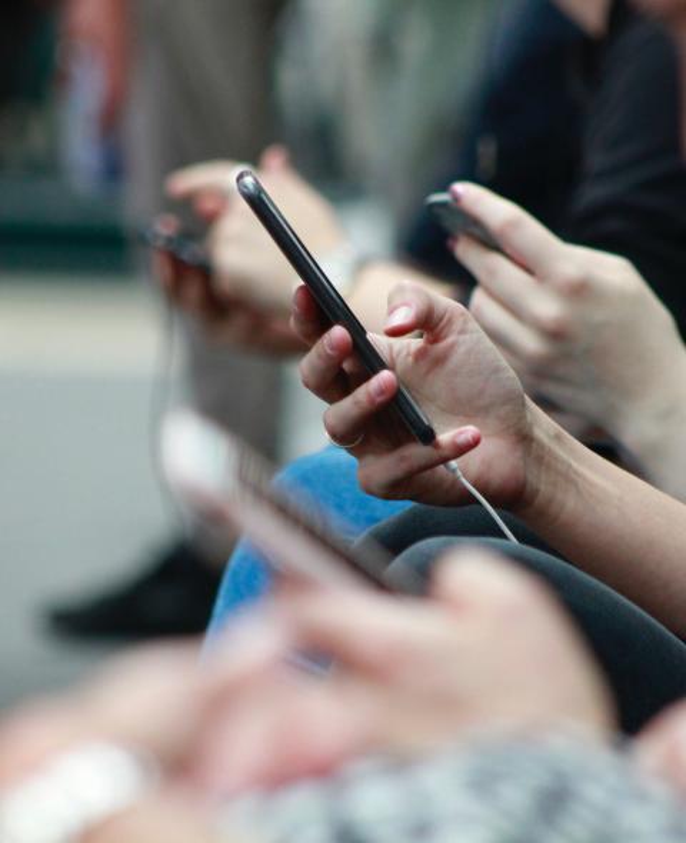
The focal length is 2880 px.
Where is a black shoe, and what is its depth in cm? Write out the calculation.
Location: (147, 602)
Edge pixels: (55, 630), (220, 577)
Size in pixels = √((220 - 55)² + (630 - 577)²) = 173 px
Physical size ≈ 18.8 cm
Depth = focal length × physical size / size in pixels = 2880 × 18.8 / 173 = 313.0 cm
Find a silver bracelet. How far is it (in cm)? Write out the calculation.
Location: (343, 266)
Edge pixels: (335, 286), (353, 246)
Size in pixels = √((353 - 335)² + (286 - 246)²) = 44 px
Physical size ≈ 3.2 cm
Depth = focal length × physical size / size in pixels = 2880 × 3.2 / 44 = 209.5 cm
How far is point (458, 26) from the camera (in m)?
3.443
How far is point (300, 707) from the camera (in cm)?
113.8
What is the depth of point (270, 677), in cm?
113.6
